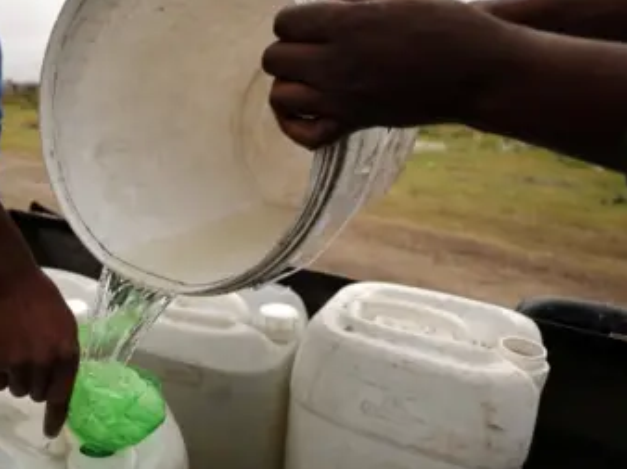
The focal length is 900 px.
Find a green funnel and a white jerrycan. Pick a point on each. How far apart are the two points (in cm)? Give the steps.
Green funnel: at (114, 406), depth ≈ 89.2 cm
White jerrycan: at (405, 455), depth ≈ 103.4 cm
Gap across the image ≈ 33.0 cm
Depth gap = 103.4 - 89.2 = 14.2 cm
Distance = √(gap across the image² + depth gap²) = √(33.0² + 14.2²) = 35.9 cm
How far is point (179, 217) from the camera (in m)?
0.937
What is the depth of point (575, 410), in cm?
109.9
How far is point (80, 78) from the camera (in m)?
0.864
